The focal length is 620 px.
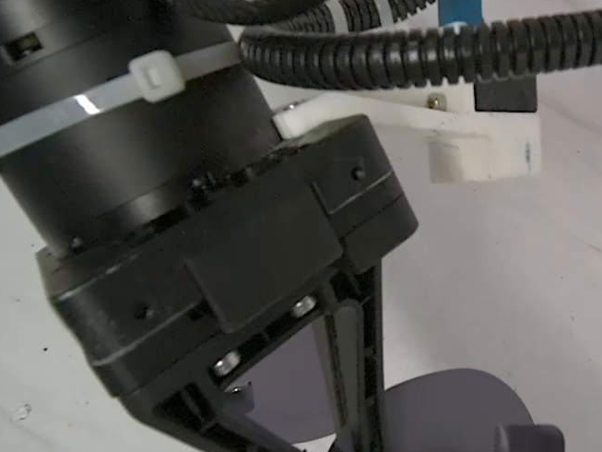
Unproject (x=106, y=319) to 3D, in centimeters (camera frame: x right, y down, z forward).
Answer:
(-3.3, 1.6, 13.5)

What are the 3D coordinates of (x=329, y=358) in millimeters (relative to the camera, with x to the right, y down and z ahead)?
(9, 33, 172)

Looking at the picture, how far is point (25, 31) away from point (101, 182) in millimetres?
28

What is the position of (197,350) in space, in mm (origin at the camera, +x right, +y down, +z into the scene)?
(-18, 23, 139)

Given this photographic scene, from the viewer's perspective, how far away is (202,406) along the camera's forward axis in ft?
0.488

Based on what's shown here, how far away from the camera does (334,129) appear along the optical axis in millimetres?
139

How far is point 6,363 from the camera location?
13.51 inches

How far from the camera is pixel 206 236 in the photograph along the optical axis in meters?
0.130

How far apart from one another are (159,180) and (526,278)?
0.968 feet

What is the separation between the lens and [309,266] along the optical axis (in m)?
0.137

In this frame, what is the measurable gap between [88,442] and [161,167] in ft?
0.763

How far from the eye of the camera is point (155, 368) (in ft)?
0.454

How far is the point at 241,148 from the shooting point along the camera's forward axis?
0.468ft

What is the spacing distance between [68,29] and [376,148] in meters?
0.060

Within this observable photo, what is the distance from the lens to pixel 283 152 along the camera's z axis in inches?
5.53

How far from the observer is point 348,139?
13.7 cm

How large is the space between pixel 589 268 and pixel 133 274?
13.13 inches
